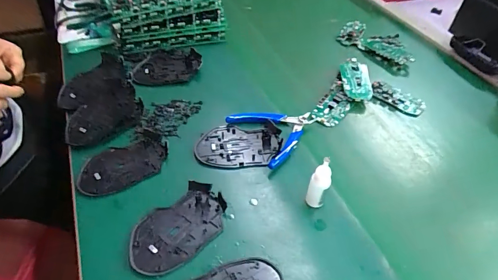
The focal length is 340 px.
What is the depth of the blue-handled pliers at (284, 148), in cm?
48.6
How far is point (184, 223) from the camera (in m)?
0.37
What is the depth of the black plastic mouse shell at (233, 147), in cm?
46.3
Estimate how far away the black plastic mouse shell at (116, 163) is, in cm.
43.8
